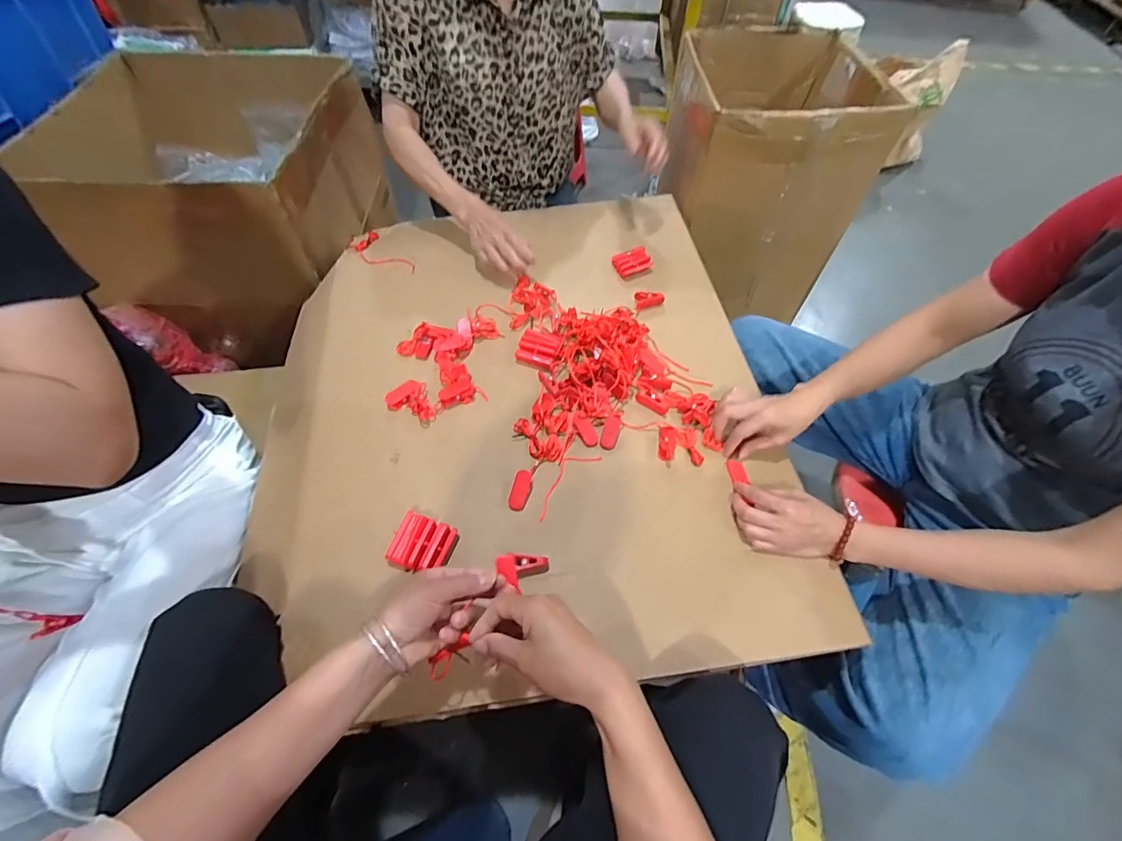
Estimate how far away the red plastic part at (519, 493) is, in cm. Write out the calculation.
Opposite edges: (527, 469), (514, 511)
True size ≈ 5.5 cm
Apparent size = √((527 − 514)² + (511 − 469)²) = 44 px
Focal length ≈ 480 px
Distance from the camera = focal length × true size ÷ apparent size = 480 × 5.5 ÷ 44 = 60.0 cm
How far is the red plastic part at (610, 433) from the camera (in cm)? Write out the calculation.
Opposite edges: (616, 411), (606, 450)
True size ≈ 5.4 cm
Apparent size = √((616 − 606)² + (450 − 411)²) = 40 px
Distance from the camera = focal length × true size ÷ apparent size = 480 × 5.4 ÷ 40 = 64.8 cm
